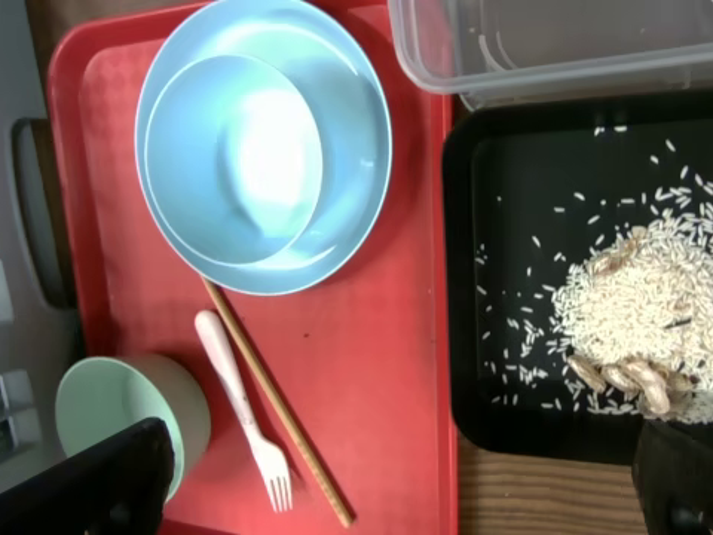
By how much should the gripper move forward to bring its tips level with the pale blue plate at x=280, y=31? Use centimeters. 25.2 centimeters
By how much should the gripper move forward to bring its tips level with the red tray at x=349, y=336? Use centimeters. 20.6 centimeters
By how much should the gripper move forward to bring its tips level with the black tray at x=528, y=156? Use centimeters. 20.4 centimeters
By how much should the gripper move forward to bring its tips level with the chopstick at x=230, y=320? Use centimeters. 22.7 centimeters
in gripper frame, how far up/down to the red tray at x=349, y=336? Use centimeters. 10.8 centimeters down
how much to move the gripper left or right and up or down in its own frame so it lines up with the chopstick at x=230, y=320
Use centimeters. 12.5 centimeters to the left, 10.8 centimeters down
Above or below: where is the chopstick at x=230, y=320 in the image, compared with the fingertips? above
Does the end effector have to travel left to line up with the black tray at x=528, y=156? nope
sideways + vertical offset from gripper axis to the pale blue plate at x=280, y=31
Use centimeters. 7.6 centimeters to the left, 8.0 centimeters up
